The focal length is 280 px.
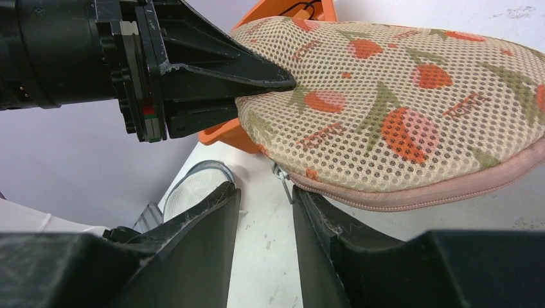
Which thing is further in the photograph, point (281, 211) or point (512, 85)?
point (281, 211)

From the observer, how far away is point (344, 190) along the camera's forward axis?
115 mm

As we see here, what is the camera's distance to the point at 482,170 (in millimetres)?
107

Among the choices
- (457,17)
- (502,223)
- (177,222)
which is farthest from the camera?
(457,17)

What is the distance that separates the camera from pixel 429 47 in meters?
0.157

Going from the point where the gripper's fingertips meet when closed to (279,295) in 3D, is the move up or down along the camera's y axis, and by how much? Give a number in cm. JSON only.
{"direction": "down", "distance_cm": 15.6}

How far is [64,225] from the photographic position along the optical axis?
1.293ft

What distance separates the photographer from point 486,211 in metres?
0.241

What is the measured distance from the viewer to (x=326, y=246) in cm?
6.9

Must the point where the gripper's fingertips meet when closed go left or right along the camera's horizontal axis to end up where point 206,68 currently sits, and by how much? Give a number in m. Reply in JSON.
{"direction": "left", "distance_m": 0.033}

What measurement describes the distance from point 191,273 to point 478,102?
13.9 centimetres

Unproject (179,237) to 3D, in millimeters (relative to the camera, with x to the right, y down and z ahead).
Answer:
(-24, 22, 74)

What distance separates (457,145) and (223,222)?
0.099m

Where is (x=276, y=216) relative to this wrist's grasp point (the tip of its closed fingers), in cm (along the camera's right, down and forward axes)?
(1.2, 7.4, 26.2)

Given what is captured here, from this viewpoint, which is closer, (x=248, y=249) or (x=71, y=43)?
(x=71, y=43)

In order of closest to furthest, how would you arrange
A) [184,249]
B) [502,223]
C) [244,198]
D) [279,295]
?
[184,249] → [502,223] → [279,295] → [244,198]

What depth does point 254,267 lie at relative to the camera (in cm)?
38.9

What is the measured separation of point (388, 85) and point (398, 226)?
19.4 centimetres

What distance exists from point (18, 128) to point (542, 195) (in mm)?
825

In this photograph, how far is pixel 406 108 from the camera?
13.0 cm

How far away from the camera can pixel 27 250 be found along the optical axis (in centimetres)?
3.2

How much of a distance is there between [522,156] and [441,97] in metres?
0.041

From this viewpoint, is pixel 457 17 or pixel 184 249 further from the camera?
pixel 457 17

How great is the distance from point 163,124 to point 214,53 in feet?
0.163

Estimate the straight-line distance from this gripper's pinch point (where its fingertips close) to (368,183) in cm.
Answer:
5.8

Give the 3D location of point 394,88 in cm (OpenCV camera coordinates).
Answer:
(6.3, -3.3, 14.1)

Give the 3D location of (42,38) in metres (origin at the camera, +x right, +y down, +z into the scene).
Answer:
(-0.106, -0.054, 0.128)
